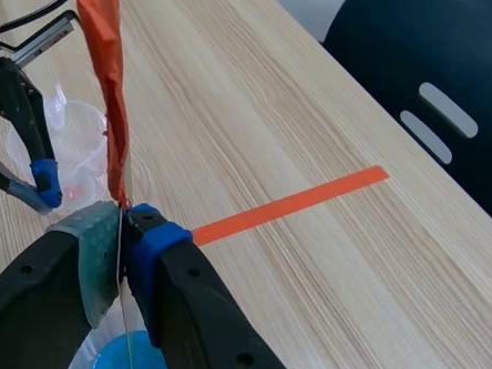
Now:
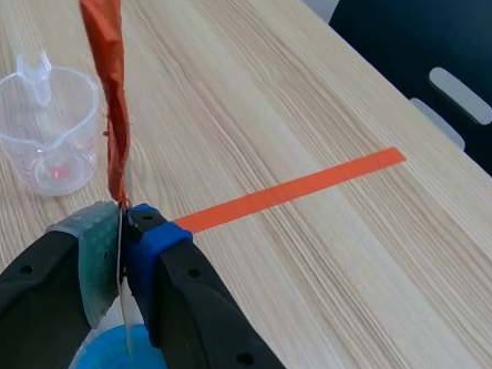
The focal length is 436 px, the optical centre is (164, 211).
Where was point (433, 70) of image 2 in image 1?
[422, 85]
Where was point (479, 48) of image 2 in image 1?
[464, 66]
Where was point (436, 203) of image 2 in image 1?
[414, 218]
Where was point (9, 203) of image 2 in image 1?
[29, 220]
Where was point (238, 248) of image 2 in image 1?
[234, 261]
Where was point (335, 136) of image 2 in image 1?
[324, 156]
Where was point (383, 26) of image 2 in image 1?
[377, 42]
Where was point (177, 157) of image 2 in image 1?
[180, 177]
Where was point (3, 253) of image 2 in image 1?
hidden
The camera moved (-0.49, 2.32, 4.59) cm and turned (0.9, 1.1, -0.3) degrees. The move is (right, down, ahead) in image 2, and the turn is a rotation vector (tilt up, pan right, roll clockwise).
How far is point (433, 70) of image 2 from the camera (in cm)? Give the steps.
Match in image 1: (422, 85)
Lens distortion: too large to triangulate
Depth by eye ~ 60.1 cm
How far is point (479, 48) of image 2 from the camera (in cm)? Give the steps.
Match in image 1: (464, 66)
Lens distortion: too large to triangulate
Depth by eye ~ 54.7 cm
